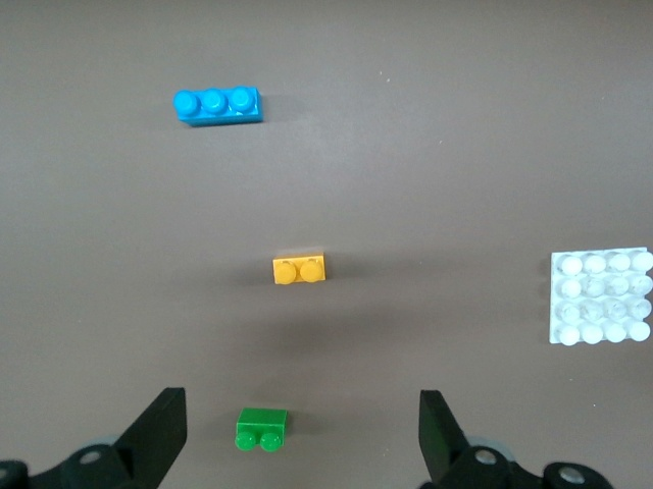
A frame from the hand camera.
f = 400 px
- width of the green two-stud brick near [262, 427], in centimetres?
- 6.5 cm
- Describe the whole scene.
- Several toy building bricks are spread out on a plain grey-brown surface: a blue one at the upper left, a yellow one near the middle, a green one below it and a larger white studded one at the right. Two black gripper fingers reach in from the bottom edge, one on each side of the green brick.
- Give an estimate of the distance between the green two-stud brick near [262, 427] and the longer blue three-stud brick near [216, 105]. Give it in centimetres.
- 40.4 cm
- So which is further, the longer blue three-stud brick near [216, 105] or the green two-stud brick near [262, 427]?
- the green two-stud brick
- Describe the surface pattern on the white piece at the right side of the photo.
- It is covered with a grid of round raised studs.
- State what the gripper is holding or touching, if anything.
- The gripper doesn't appear to be holding or touching anything; its two black fingers are apart.
